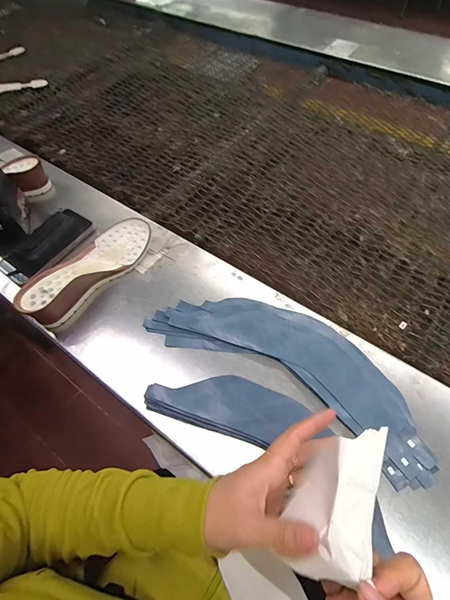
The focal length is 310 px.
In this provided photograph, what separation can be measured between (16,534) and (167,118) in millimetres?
888

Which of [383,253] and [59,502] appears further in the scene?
[383,253]

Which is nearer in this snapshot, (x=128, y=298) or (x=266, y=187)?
(x=128, y=298)

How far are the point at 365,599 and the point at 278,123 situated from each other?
845 mm

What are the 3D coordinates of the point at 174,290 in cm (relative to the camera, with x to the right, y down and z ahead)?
(-8.0, -1.5, 49.7)

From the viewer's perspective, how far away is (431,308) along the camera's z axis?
1.634 ft

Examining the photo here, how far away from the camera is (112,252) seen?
1.749 feet

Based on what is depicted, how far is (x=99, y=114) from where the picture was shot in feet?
2.746

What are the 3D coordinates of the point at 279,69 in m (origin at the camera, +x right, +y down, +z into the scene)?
(0.156, -0.655, 0.894)

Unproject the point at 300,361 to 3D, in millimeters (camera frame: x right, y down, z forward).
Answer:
(100, 81, 418)

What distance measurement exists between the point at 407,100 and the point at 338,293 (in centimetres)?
63.2

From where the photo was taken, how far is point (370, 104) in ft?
2.611

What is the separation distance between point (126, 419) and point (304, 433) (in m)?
1.004

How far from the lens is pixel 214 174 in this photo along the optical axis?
2.252 ft

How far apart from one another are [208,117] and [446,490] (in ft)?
2.753

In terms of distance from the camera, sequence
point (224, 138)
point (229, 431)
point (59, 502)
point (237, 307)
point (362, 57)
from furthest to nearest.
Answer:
point (362, 57) → point (224, 138) → point (237, 307) → point (229, 431) → point (59, 502)

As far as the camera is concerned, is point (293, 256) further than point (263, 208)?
No

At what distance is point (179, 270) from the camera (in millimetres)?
524

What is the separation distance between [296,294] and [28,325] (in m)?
1.225

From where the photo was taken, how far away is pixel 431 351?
459 mm

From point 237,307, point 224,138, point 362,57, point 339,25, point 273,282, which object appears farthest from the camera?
point 339,25

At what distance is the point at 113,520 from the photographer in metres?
0.265

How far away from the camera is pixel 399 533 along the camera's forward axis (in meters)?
0.328
